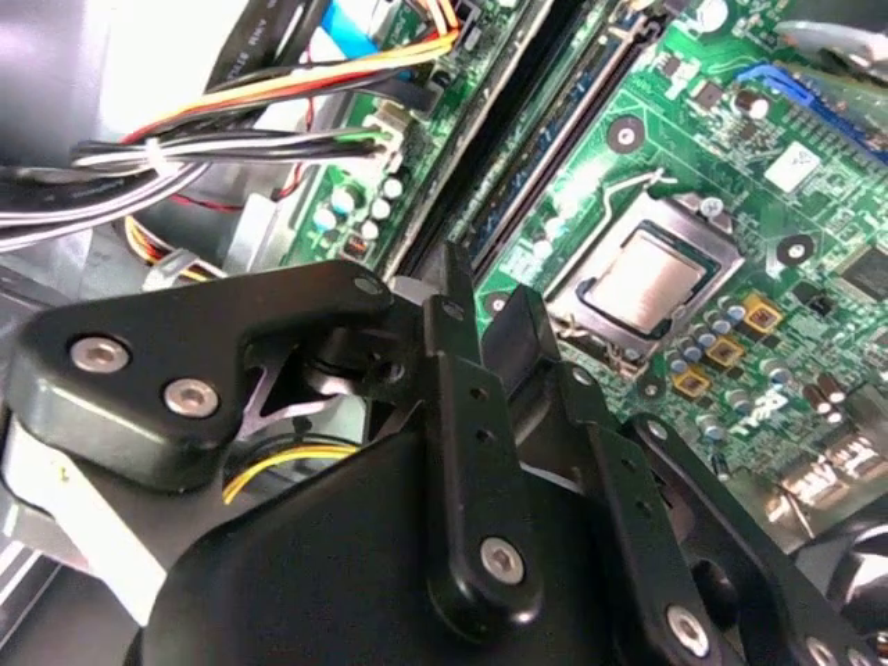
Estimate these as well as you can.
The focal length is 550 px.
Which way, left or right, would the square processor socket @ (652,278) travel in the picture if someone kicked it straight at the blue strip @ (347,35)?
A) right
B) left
B)
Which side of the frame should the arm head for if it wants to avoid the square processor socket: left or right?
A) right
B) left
B)
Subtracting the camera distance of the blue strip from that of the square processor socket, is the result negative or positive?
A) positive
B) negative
A)
